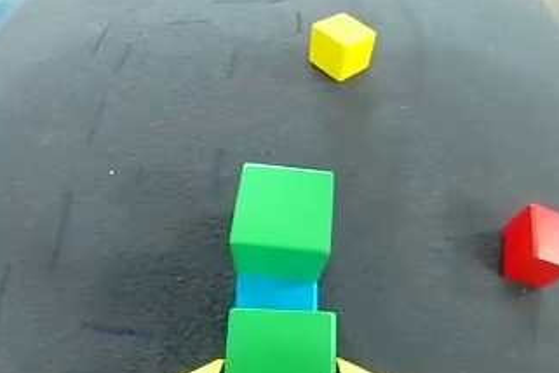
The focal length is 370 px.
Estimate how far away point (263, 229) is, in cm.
11.0
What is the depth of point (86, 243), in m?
0.171
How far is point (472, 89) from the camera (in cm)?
23.1
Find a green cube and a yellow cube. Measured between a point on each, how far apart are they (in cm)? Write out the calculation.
Green cube: at (286, 204), depth ≈ 11.4 cm
Yellow cube: at (340, 47), depth ≈ 20.3 cm
Difference in the image plane ≈ 10.8 cm
Depth difference = 20.3 - 11.4 = 8.9 cm
Distance = √(difference in the image plane² + depth difference²) = √(10.8² + 8.9²) = 14.0 cm
